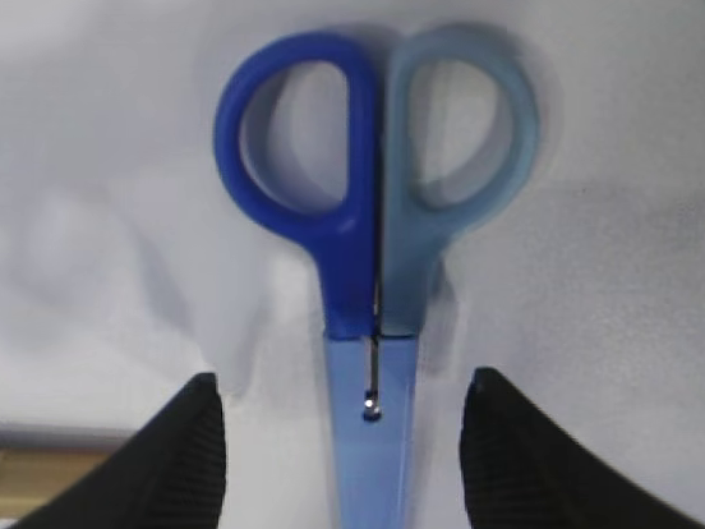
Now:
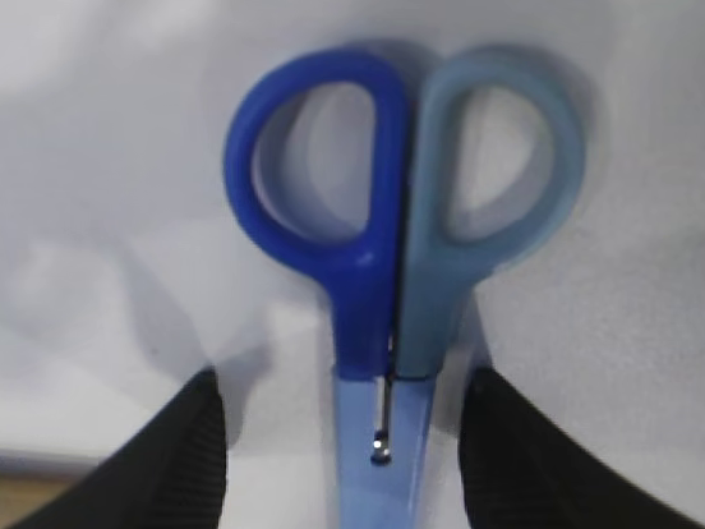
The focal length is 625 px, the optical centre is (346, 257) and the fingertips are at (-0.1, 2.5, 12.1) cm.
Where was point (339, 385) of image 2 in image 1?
[330, 347]
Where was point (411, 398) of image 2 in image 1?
[397, 355]
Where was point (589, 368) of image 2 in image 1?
[560, 324]
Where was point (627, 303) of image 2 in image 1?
[591, 257]
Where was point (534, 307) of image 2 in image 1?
[504, 266]
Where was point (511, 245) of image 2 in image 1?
[479, 208]
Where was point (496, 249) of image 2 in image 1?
[465, 212]
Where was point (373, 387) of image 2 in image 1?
[361, 347]
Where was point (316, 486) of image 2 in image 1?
[314, 448]
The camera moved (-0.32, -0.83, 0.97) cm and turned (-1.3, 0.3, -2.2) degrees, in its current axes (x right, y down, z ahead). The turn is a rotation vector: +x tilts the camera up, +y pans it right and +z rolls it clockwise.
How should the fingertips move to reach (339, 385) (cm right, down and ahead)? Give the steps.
Match in image 1: (330, 347)
Lens distortion: small
Corrected for the turn = (330, 347) rotated by (1.3, -0.3, 2.2) degrees = (324, 332)
Shift in y = 332 - 385 = -53 px
Pixels from centre = 332 - 257 = 75 px
Depth = (focal length × move down - pixels from centre × move ahead) / shift = (625 × (-0.83) - 75 × 0.97) / (-53) = (-518.75 - 72.75) / (-53) = -591.5 / (-53) = 11.2 cm
Right of the camera = (x - centre x) × depth / focal length = (339 - 346) × 11.2 / 625 = -0.1 cm
Down from the camera = (y - centre y) × depth / focal length = (385 - 257) × 11.2 / 625 = 2.3 cm
From the fingertips = (right, down, depth) - fingertips = (-0.1, 2.3, 11.2) - (-0.1, 2.5, 12.1) = (0.0, -0.2, -0.9) cm
Would closing now pinch that exact spot? yes
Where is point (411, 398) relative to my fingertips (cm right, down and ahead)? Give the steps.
Match in image 1: (397, 355)
Lens distortion: small
Corrected for the turn = (397, 355) rotated by (1.3, -0.3, 2.2) degrees = (390, 342)
Shift in y = 342 - 398 = -56 px
Pixels from centre = 342 - 257 = 85 px
Depth = (focal length × move down - pixels from centre × move ahead) / shift = (625 × (-0.83) - 85 × 0.97) / (-56) = (-518.75 - 82.45) / (-56) = -601.2 / (-56) = 10.7 cm
Right of the camera = (x - centre x) × depth / focal length = (411 - 346) × 10.7 / 625 = 1.1 cm
Down from the camera = (y - centre y) × depth / focal length = (398 - 257) × 10.7 / 625 = 2.4 cm
From the fingertips = (right, down, depth) - fingertips = (1.1, 2.4, 10.7) - (-0.1, 2.5, 12.1) = (1.2, -0.1, -1.4) cm
Would closing now pinch that exact spot? yes
